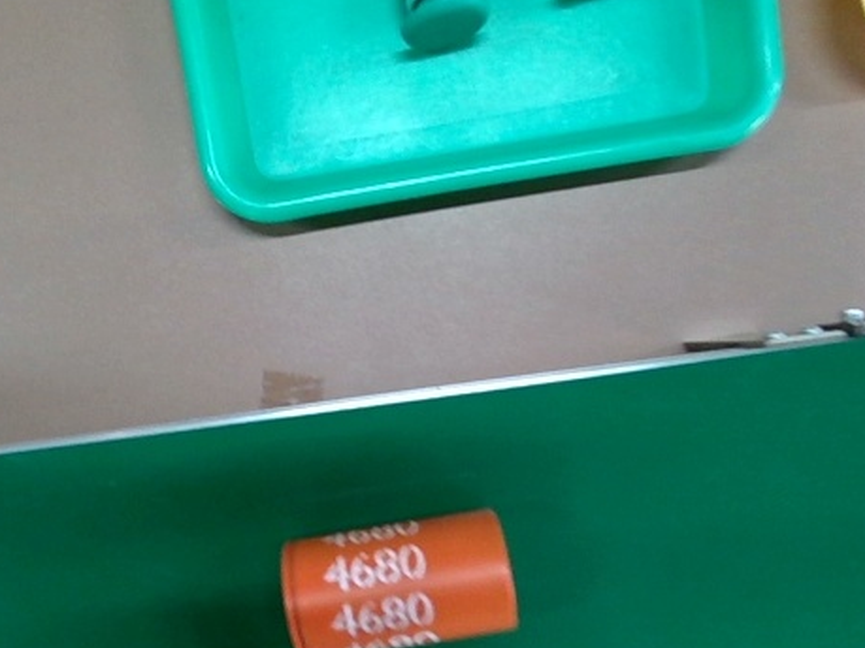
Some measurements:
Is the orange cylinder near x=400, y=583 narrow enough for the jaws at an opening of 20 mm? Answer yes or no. No.
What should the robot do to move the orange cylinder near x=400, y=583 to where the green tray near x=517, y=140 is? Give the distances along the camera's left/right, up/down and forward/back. Right by 58 mm / up by 184 mm / forward by 97 mm.
